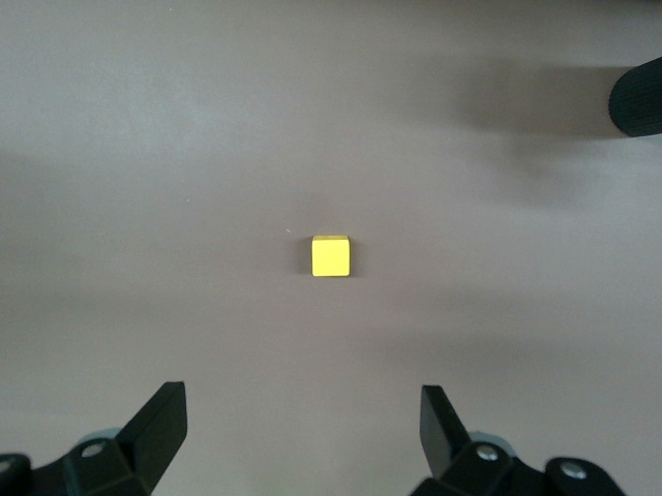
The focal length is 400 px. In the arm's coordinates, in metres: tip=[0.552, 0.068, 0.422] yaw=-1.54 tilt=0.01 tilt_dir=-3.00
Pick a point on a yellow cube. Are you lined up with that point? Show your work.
Yellow cube: pixel (329, 248)
Where the gripper would land: (322, 258)
Error right in the picture ≈ 0.010 m
Error up in the picture ≈ 0.013 m
Picture right, in the arm's axes = (cos(yaw), sin(yaw)) = (cos(-1.54), sin(-1.54)) = (0.031, -1.000)
Picture up, in the arm's axes = (-sin(yaw), cos(yaw)) = (1.000, 0.031)
Move = error right × picture right + error up × picture up = 0.010 × (0.031, -1.000) + 0.013 × (1.000, 0.031) = (0.013, -0.010) m
New position = tip + move = (0.552, 0.068) + (0.013, -0.010) = (0.565, 0.058) m
Length of the move = √(0.013² + (-0.010)²) = 0.016 m
Lined up (within 0.02 m)? 0.016 < 0.02, so yes
